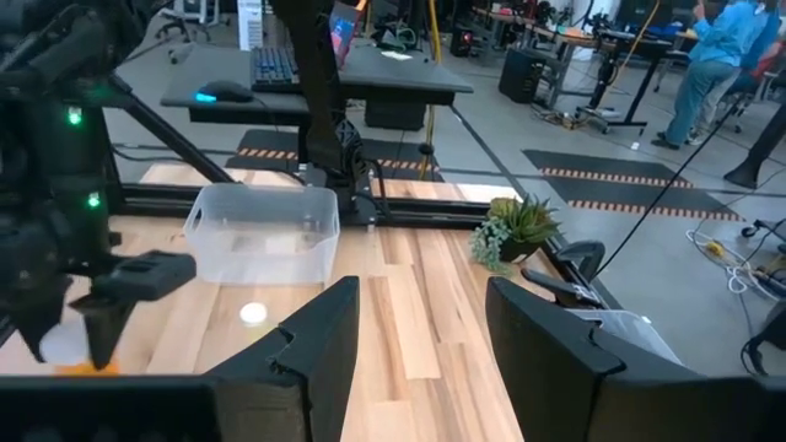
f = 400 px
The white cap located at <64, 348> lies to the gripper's left.
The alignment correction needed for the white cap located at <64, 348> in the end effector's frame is 0.262 m left and 0.141 m down.
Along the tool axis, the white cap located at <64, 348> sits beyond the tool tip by 0.155 m.
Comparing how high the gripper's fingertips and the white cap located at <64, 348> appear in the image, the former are higher.
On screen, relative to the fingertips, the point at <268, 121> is higher.
